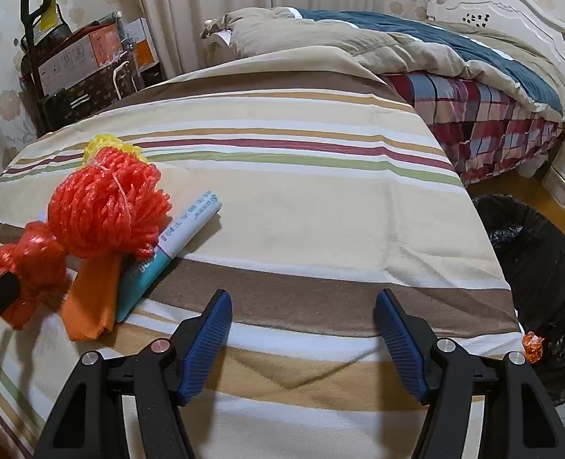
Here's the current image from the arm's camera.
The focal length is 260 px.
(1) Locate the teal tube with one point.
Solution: (169, 256)
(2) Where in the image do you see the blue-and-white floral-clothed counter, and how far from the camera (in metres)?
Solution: No blue-and-white floral-clothed counter in this image
